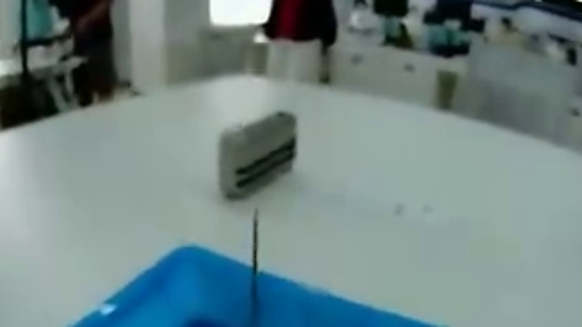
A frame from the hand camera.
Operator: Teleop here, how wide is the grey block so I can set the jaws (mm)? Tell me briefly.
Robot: To fit around the grey block, the fingers should spread 70 mm.
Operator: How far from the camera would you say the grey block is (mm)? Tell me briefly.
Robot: The camera sees the grey block at a depth of 387 mm.
